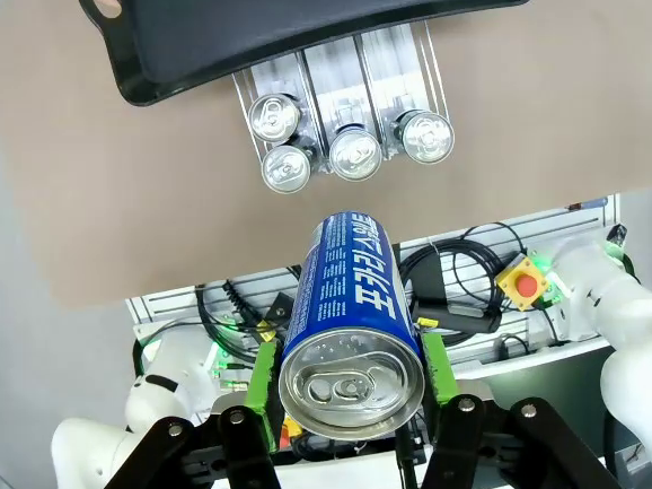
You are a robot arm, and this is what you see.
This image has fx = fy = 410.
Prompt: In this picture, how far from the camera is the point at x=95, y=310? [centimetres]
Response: 173.1 centimetres.

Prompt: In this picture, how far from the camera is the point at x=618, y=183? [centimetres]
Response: 52.1 centimetres.

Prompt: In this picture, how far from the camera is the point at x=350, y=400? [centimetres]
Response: 13.0 centimetres.

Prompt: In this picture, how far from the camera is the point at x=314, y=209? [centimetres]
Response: 56.5 centimetres.

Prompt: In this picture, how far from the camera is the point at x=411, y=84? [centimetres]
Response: 49.1 centimetres.

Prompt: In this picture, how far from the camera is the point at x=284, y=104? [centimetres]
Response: 40.2 centimetres.

